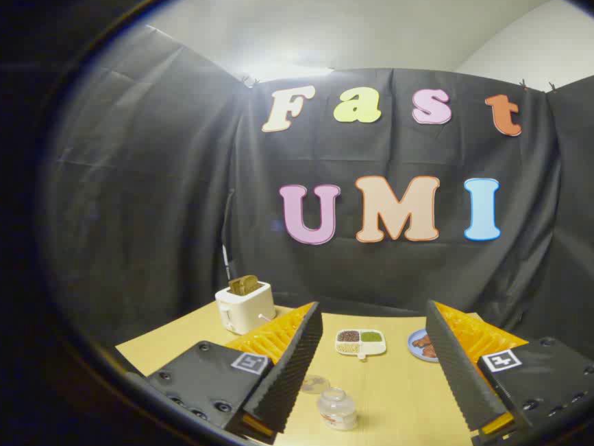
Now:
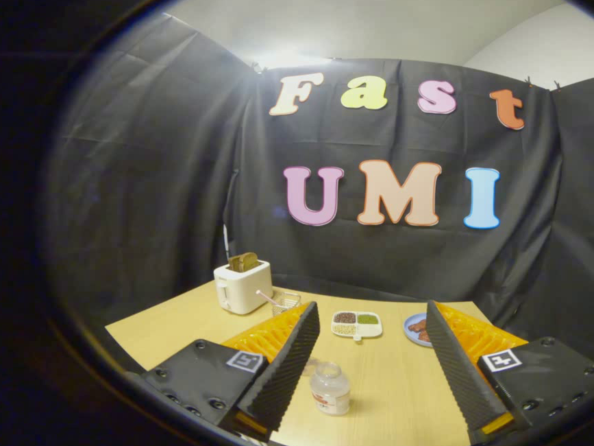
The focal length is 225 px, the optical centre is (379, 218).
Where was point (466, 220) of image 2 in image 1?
[467, 232]
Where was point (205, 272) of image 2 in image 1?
[206, 294]
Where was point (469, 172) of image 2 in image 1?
[468, 183]
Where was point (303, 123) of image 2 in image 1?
[297, 140]
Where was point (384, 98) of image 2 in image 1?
[378, 110]
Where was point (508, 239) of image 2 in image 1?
[509, 249]
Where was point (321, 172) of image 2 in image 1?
[317, 190]
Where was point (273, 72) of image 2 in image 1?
[265, 85]
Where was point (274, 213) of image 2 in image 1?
[272, 233]
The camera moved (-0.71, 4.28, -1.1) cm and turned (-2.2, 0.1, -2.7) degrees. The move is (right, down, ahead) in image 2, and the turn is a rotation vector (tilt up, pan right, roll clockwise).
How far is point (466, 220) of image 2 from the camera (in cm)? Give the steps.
Match in image 1: (467, 232)
Lens distortion: small
With the camera's turn undone = (467, 232) rotated by (2.2, -0.1, 2.7) degrees = (466, 227)
Shift in y = 227 - 220 = 7 px, too small to triangulate
Depth ≈ 88.7 cm
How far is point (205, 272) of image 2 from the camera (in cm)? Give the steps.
Match in image 1: (206, 294)
Lens distortion: too large to triangulate
Depth ≈ 90.4 cm
